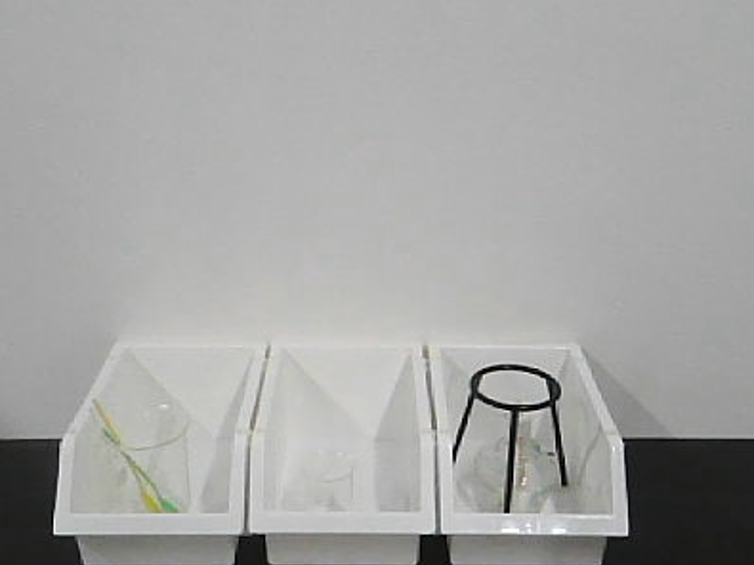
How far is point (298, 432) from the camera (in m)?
0.983
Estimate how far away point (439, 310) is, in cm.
94.2
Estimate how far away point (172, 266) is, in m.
0.922
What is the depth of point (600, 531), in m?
0.773
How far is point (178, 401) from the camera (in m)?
0.963
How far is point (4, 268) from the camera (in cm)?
92.8
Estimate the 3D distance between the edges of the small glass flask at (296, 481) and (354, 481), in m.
0.057
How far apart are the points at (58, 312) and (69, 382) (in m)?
0.078
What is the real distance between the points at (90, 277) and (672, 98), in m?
0.579
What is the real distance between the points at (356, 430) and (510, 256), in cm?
24.2
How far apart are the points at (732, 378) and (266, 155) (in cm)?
53.3
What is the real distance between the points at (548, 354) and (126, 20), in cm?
50.7
